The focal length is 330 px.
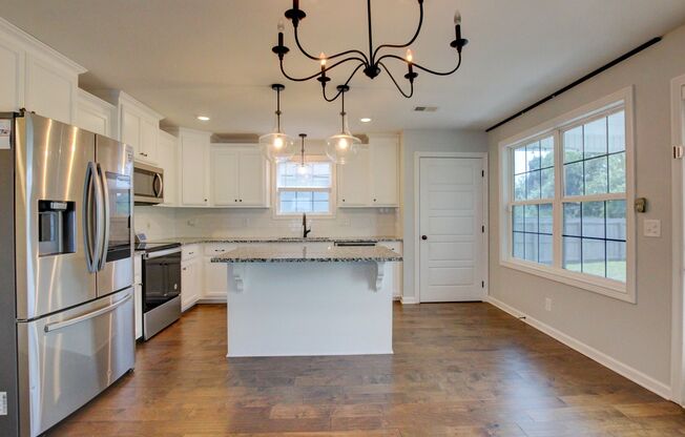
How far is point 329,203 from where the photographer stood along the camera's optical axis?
5184 mm

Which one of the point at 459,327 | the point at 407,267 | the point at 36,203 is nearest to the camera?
the point at 36,203

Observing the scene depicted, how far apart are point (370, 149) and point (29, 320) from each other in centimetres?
397

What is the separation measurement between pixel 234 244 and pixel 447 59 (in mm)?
3370

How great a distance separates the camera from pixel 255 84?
2.99m

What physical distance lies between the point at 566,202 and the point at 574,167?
0.33 m

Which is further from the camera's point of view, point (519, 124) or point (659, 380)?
point (519, 124)

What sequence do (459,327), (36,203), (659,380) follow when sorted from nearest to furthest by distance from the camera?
(36,203) < (659,380) < (459,327)

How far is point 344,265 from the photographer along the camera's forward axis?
2859 millimetres

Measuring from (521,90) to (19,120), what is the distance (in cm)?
376

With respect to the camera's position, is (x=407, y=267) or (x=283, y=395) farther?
(x=407, y=267)

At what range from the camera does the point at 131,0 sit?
1.86 meters

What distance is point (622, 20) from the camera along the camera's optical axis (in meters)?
2.03

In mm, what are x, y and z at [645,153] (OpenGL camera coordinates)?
(2118, 451, -2320)

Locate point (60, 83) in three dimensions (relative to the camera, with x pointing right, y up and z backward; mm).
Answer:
(-2115, 1012, -2490)

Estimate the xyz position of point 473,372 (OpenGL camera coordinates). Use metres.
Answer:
(1.00, -1.18, -2.54)

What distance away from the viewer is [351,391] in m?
2.28

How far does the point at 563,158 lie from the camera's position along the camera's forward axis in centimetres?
323

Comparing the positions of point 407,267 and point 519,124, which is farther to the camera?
point 407,267

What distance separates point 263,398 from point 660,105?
3.29 metres

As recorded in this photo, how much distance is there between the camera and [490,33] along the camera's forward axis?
2.19 metres

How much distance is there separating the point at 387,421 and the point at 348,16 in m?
2.43

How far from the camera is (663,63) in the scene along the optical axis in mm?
2189
